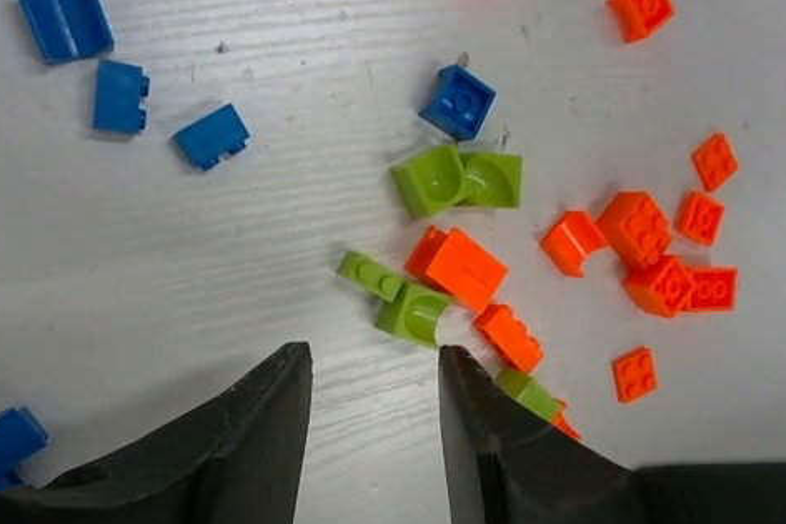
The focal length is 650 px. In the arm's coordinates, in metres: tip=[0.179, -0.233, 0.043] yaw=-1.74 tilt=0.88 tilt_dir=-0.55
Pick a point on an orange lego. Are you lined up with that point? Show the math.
Orange lego: at (643, 7)
Spot straight below the gripper: (329, 332)
Offset right in the image ≈ 0.103 m
Offset up in the image ≈ 0.100 m
Image right, in the arm's axes = (cos(yaw), sin(yaw)) = (cos(-1.74), sin(-1.74)) = (-0.168, -0.986)
Image up, in the arm's axes = (-sin(yaw), cos(yaw)) = (0.986, -0.168)
Move = offset right × image right + offset up × image up = 0.103 × (-0.168, -0.986) + 0.100 × (0.986, -0.168) = (0.081, -0.118) m
New position = tip + move = (0.179, -0.233) + (0.081, -0.118) = (0.260, -0.351) m
Distance to move = √(0.081² + (-0.118)²) = 0.143 m
Lined up (within 0.02 m)? 0.143 ≥ 0.02, so no
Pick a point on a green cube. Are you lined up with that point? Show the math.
Green cube: at (410, 318)
Spot straight below the gripper: (329, 332)
Offset right in the image ≈ 0.021 m
Offset up in the image ≈ 0.004 m
Image right, in the arm's axes = (cos(yaw), sin(yaw)) = (cos(-1.74), sin(-1.74)) = (-0.168, -0.986)
Image up, in the arm's axes = (-sin(yaw), cos(yaw)) = (0.986, -0.168)
Move = offset right × image right + offset up × image up = 0.021 × (-0.168, -0.986) + 0.004 × (0.986, -0.168) = (0.000, -0.021) m
New position = tip + move = (0.179, -0.233) + (0.000, -0.021) = (0.179, -0.254) m
Distance to move = √(0.000² + (-0.021)²) = 0.021 m
Lined up (within 0.02 m)? 0.021 ≥ 0.02, so no
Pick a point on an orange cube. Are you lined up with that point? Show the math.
Orange cube: at (661, 290)
Spot straight below the gripper: (329, 332)
Offset right in the image ≈ 0.113 m
Offset up in the image ≈ 0.007 m
Image right, in the arm's axes = (cos(yaw), sin(yaw)) = (cos(-1.74), sin(-1.74)) = (-0.168, -0.986)
Image up, in the arm's axes = (-sin(yaw), cos(yaw)) = (0.986, -0.168)
Move = offset right × image right + offset up × image up = 0.113 × (-0.168, -0.986) + 0.007 × (0.986, -0.168) = (-0.012, -0.113) m
New position = tip + move = (0.179, -0.233) + (-0.012, -0.113) = (0.167, -0.346) m
Distance to move = √((-0.012)² + (-0.113)²) = 0.114 m
Lined up (within 0.02 m)? 0.114 ≥ 0.02, so no
